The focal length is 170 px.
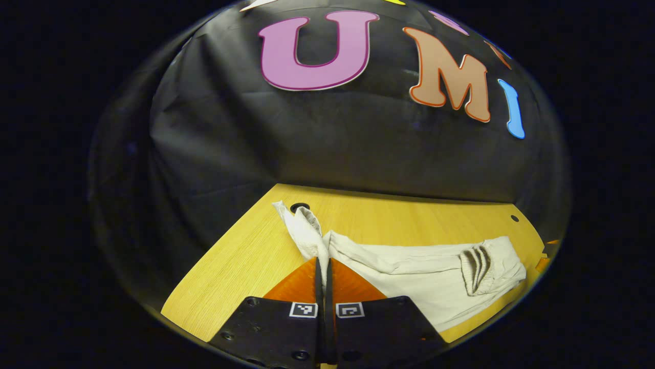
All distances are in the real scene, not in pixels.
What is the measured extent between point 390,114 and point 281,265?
1.345 ft

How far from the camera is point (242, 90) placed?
31.2cm

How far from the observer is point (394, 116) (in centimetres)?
31.8

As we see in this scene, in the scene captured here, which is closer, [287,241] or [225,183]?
[287,241]

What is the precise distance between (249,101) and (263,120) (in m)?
0.072

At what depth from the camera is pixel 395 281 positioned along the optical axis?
0.642ft

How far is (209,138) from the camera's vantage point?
1.243 ft

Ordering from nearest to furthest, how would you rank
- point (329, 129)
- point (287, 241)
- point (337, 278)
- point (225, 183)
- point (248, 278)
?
point (337, 278) < point (248, 278) < point (287, 241) < point (329, 129) < point (225, 183)

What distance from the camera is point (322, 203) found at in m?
0.450

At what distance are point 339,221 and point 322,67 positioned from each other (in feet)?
1.324

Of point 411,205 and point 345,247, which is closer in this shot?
point 345,247

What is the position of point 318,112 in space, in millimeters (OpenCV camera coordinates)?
(-20, -199, 343)

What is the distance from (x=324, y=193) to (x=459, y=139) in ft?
1.456

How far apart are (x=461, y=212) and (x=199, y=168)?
2.779 ft

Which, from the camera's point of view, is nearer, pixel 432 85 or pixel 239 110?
pixel 432 85

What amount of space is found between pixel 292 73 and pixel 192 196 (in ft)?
1.849

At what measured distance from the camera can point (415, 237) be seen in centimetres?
30.2

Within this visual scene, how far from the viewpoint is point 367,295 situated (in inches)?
3.10

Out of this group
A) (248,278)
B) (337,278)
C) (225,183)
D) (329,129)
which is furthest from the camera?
(225,183)

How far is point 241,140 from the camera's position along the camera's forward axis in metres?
0.404

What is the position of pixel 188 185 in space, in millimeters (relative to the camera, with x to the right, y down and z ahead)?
(-494, -11, 426)

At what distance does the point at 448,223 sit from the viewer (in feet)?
1.088

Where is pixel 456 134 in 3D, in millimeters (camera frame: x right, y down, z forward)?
(342, -162, 309)
